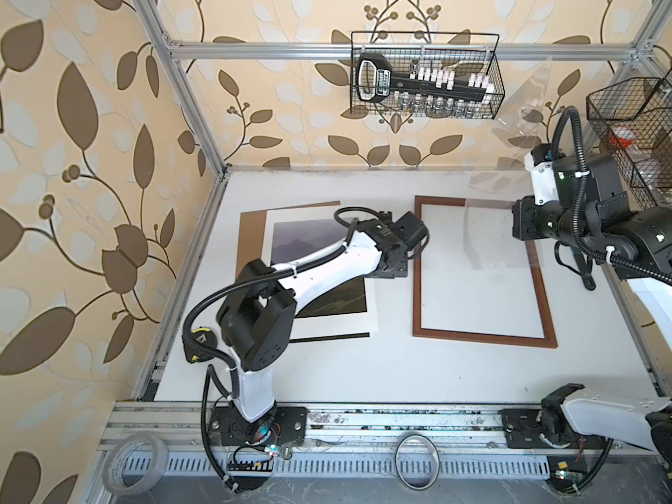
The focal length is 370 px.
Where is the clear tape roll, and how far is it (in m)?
(134, 464), 0.719 m
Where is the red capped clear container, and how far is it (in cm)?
(621, 134), 89.4 cm
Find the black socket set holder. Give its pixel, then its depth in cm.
(376, 80), 86.4 cm
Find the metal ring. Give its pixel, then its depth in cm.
(433, 441), 74.8 cm
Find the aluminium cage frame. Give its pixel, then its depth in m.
(631, 55), 0.929 m
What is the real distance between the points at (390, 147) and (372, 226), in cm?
61.8
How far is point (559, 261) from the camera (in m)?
0.558
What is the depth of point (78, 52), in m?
0.700
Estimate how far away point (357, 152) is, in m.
1.218
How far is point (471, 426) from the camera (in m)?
0.764
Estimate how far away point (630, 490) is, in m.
0.692
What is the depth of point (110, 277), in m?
0.751
